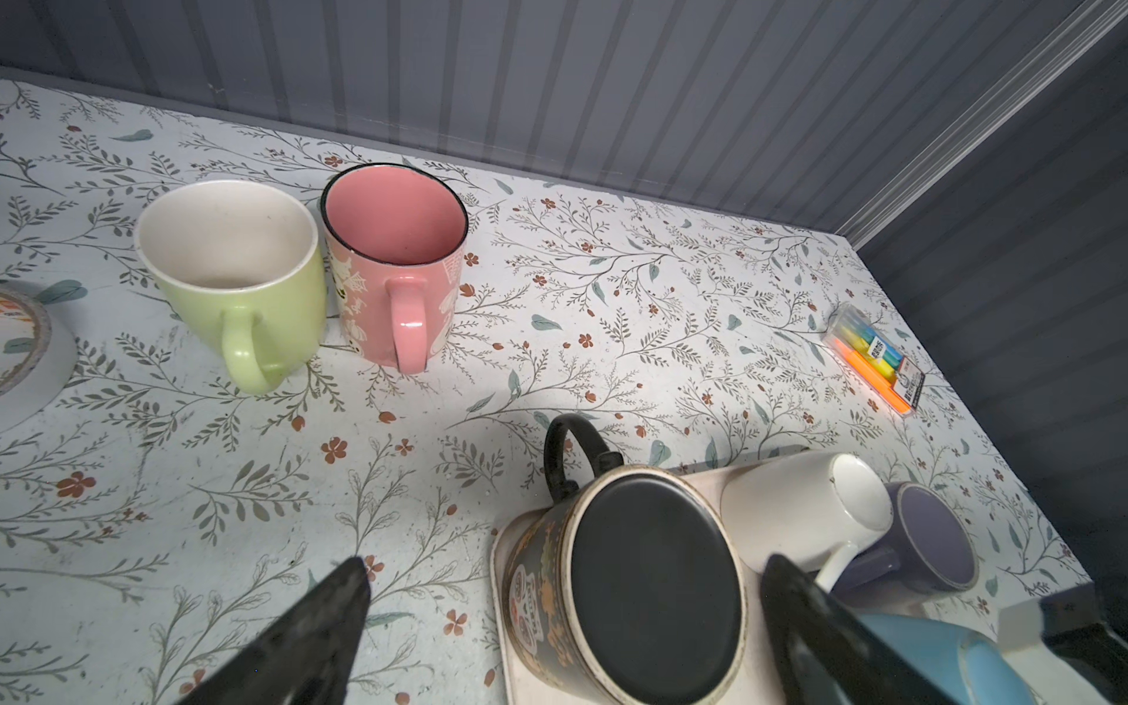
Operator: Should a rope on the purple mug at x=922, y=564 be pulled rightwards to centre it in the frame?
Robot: no
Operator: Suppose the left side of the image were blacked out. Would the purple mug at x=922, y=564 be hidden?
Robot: no
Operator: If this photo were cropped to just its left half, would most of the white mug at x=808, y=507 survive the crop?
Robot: no
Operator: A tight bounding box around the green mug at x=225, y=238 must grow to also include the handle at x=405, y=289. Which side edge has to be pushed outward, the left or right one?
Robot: right
